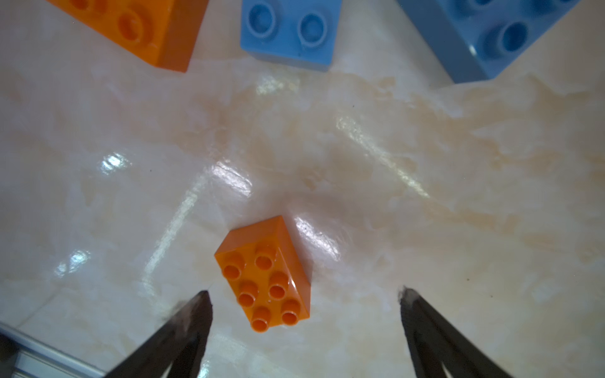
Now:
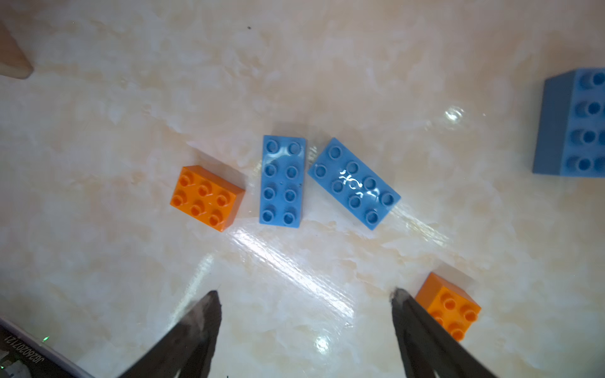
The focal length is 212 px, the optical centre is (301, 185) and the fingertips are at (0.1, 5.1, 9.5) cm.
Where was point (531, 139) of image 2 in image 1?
out of view
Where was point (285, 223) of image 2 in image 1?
[304, 43]
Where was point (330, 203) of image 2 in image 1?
[391, 31]
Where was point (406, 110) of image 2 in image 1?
out of view
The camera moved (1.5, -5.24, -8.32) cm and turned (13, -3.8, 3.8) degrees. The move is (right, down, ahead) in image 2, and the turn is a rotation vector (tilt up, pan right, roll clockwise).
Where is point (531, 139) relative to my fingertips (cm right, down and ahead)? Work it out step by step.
Match in image 1: out of view, so can't triangulate
Depth by eye ≈ 15.8 cm
Right of the camera ≈ 17.2 cm
Down from the camera ≈ -3.2 cm
From the fingertips = (right, down, depth) − fingertips = (17.2, -3.2, 15.8) − (0.1, 5.1, 9.5) = (17.1, -8.3, 6.3) cm
Is that point where the fingertips would close? no
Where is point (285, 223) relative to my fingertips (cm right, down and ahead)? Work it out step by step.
Match in image 1: (304, 43)
Lens distortion: small
Without the rotation = (304, 43) rotated by (-13, 3.8, -3.8) degrees = (310, 104)
Parallax in y = 104 − 223 = -119 px
Pixels from centre = 104 − 185 = -81 px
Depth = (focal length × move down − pixels from centre × move ahead) ÷ parallax = (212 × (-5.24) − (-81) × (-8.32)) ÷ (-119) = (-1110.88 − 673.92) ÷ (-119) = -1784.8 ÷ (-119) = 15.0 cm
Right of the camera ≈ -1.1 cm
Down from the camera ≈ 2.5 cm
From the fingertips = (right, down, depth) − fingertips = (-1.1, 2.5, 15.0) − (0.1, 5.1, 9.5) = (-1.2, -2.6, 5.5) cm
Is that point where the fingertips would close? no
